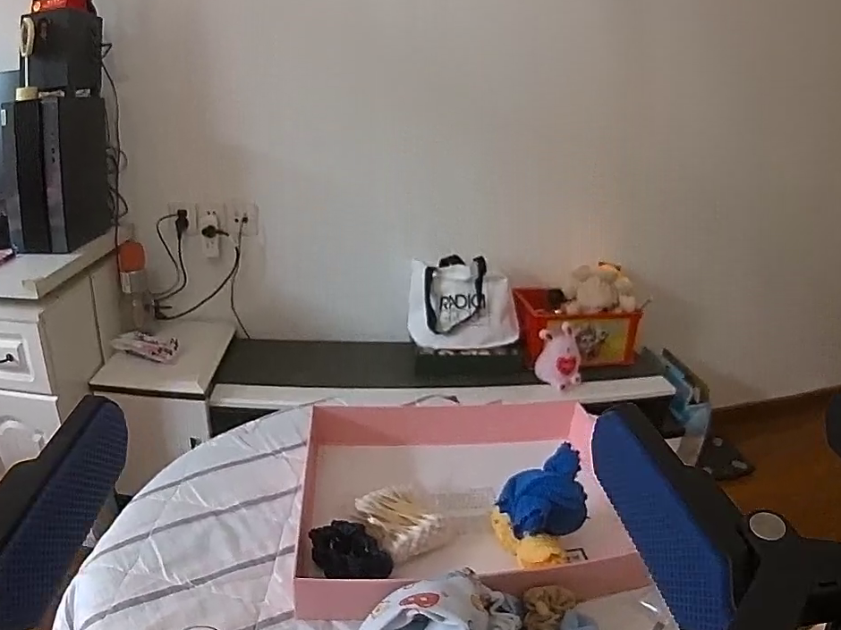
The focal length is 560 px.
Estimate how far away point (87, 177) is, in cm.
136.4
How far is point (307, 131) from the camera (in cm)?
155.1
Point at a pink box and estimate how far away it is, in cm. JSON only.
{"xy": [452, 453], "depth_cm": 57.8}
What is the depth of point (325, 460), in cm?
56.2
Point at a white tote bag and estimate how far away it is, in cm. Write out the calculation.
Location: (462, 307)
Edge pixels: (463, 259), (463, 349)
Span in pixels = 349 − 259 = 90 px
True span ≈ 25.1 cm
Depth = focal length × true span ÷ span in pixels = 560 × 25.1 ÷ 90 = 156.2 cm
